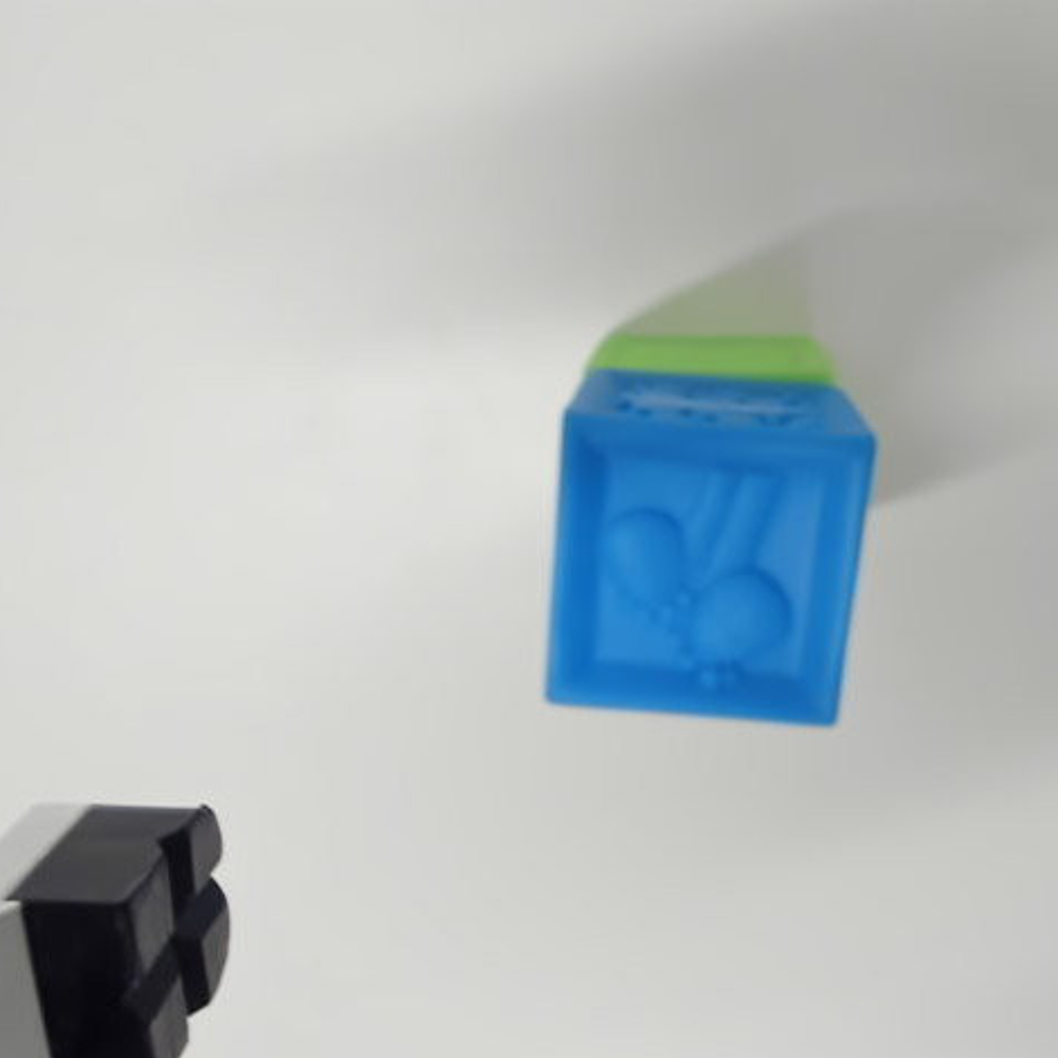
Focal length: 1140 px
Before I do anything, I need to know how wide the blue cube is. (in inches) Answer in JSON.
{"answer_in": 2.1}
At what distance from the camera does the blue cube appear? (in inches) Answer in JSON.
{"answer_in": 7.8}
